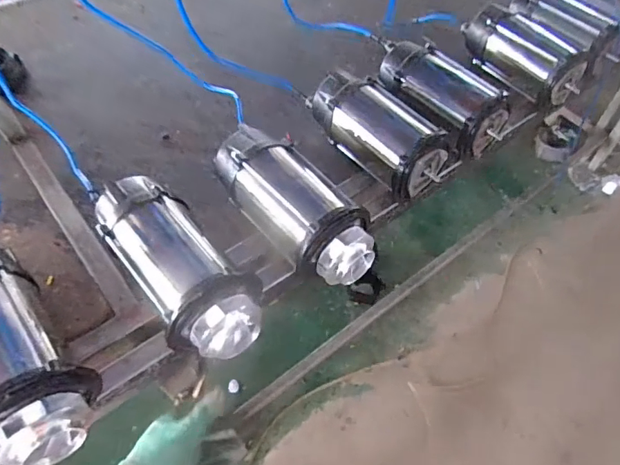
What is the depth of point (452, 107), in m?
0.857
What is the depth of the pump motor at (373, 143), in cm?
85.3
